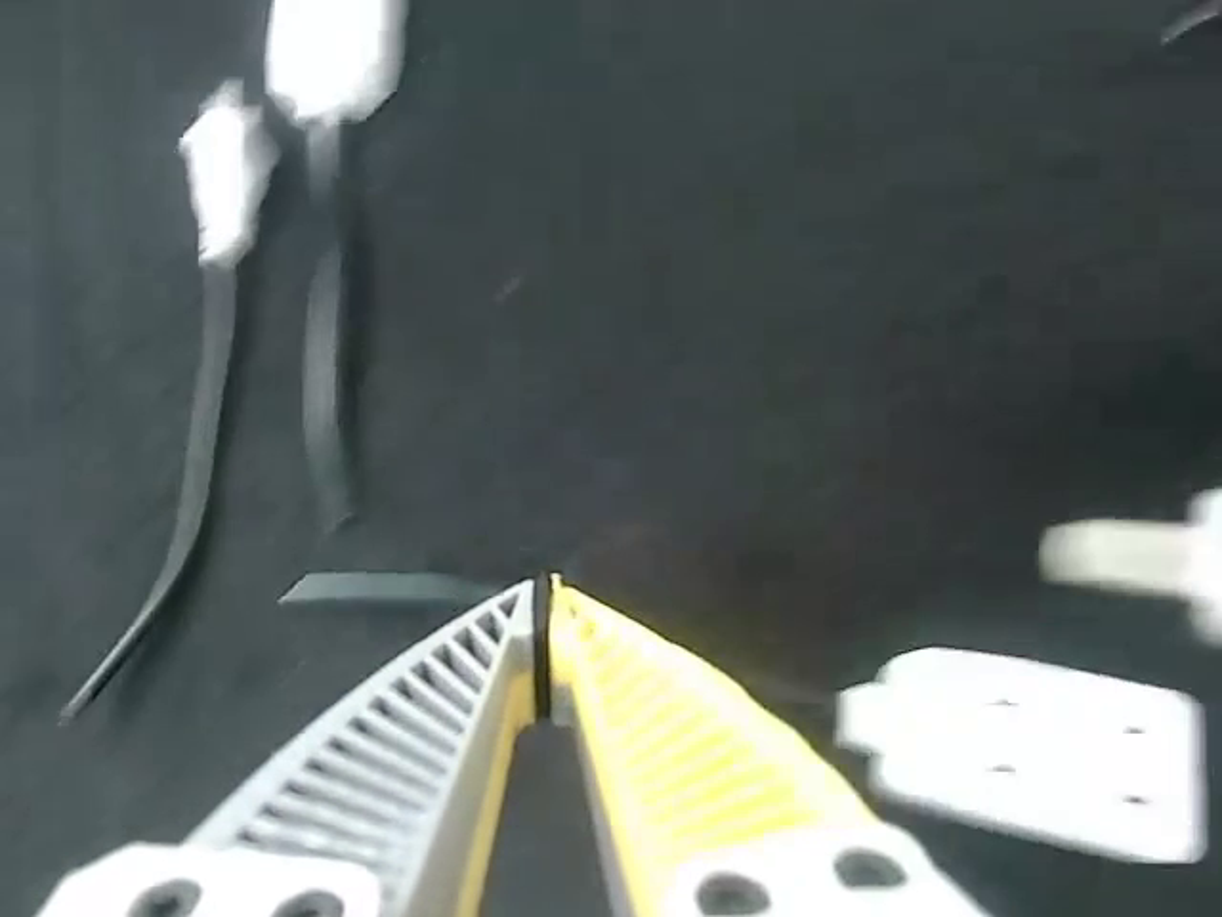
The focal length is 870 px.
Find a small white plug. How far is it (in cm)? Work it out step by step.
Pixel: (226, 148)
Endpoints: (189, 181), (274, 166)
Size in the image = √((274 − 189)² + (181 − 166)²) = 86 px
Real size ≈ 2.5 cm
Distance = focal length × real size / size in the image = 870 × 2.5 / 86 = 25.3 cm
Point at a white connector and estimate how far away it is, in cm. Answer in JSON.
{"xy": [1148, 558], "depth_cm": 19.3}
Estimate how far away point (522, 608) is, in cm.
11.7
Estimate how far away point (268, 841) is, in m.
0.077
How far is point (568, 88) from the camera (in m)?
0.266
